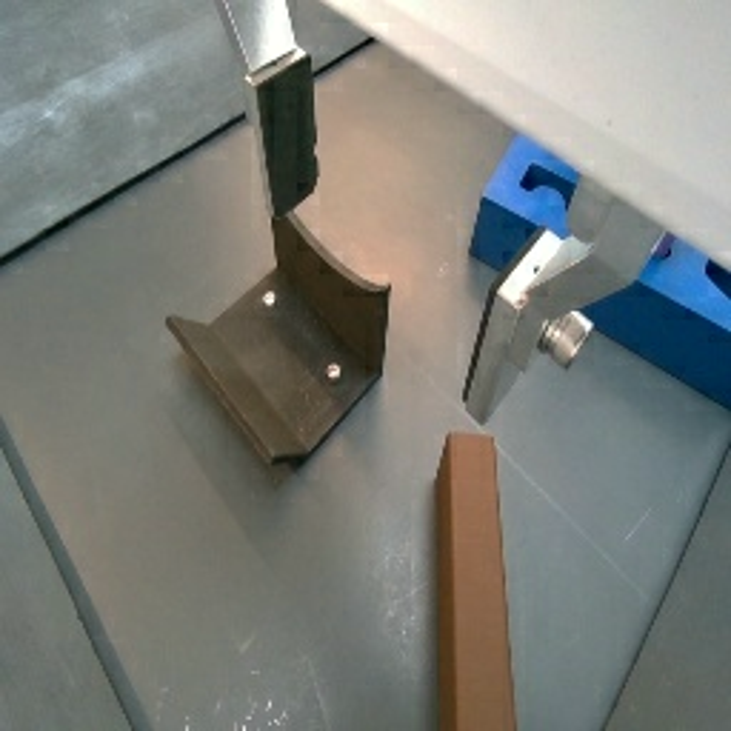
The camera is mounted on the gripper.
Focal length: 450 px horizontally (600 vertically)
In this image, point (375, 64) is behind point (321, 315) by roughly 191 mm.
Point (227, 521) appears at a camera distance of 291 mm.
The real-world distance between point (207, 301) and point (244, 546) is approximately 164 mm.
